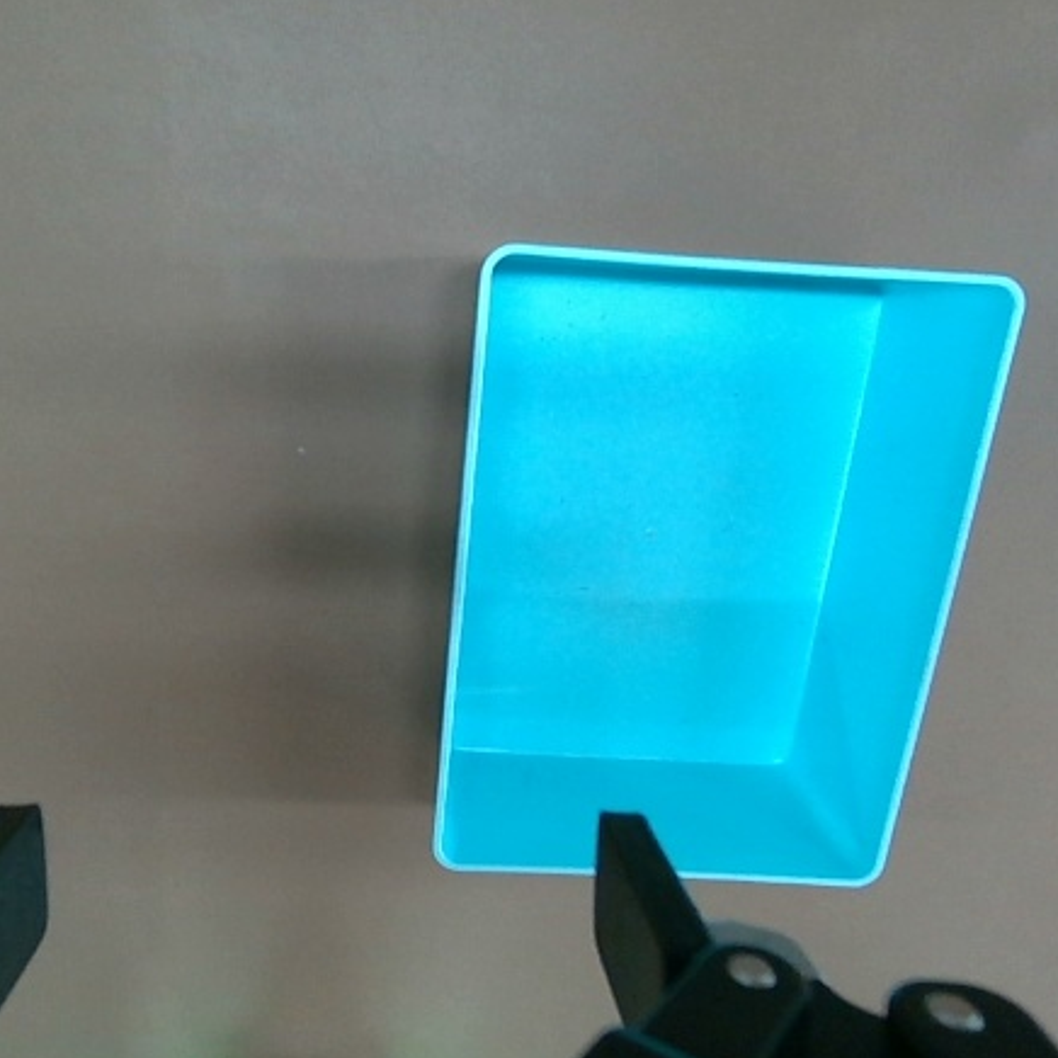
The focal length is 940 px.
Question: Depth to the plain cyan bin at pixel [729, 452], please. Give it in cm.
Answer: Maybe 53.1 cm.

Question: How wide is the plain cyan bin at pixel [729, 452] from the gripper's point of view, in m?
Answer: Roughly 0.251 m.

